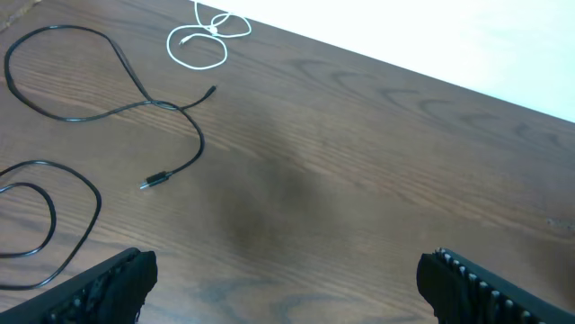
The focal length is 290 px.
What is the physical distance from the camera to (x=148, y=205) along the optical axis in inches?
16.52

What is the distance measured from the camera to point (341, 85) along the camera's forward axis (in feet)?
2.029

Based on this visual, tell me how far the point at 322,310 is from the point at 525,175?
51.9 cm

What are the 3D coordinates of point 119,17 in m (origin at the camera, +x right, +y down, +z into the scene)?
(-0.344, -0.293, 0.586)

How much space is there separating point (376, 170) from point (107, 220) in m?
0.435

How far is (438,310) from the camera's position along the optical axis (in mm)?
86

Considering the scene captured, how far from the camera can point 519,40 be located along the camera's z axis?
58.5 centimetres

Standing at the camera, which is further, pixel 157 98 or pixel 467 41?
pixel 467 41

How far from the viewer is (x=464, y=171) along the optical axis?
1.877 feet

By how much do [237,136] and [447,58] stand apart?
50.3 centimetres

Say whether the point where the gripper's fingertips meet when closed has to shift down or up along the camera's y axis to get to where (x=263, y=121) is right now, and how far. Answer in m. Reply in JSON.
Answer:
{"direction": "up", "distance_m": 0.107}

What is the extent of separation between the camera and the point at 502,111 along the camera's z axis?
2.250 ft

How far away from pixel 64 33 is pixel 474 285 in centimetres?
71.1

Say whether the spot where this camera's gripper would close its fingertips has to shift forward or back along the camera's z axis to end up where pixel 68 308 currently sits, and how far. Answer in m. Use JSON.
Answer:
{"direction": "back", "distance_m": 0.035}

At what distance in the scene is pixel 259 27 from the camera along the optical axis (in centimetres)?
65.4

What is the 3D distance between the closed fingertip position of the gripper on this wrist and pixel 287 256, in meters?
0.345

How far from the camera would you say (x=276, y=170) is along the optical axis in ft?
1.605

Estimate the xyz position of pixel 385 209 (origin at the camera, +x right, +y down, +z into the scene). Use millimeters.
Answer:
(163, 80, 496)

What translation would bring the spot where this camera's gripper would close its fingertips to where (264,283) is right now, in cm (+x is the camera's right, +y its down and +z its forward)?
(-3.4, 13.2, 30.6)

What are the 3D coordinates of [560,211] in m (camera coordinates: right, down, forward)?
(0.534, 0.096, 0.571)

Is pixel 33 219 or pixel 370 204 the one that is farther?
pixel 370 204

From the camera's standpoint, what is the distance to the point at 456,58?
0.646 meters

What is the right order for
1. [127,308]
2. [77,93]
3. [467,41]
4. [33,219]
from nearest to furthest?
[127,308]
[33,219]
[77,93]
[467,41]

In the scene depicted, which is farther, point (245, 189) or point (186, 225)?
point (245, 189)

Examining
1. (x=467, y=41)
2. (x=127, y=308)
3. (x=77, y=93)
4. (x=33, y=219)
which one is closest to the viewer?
(x=127, y=308)

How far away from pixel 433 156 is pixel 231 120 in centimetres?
39.6

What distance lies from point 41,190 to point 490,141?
0.815 meters
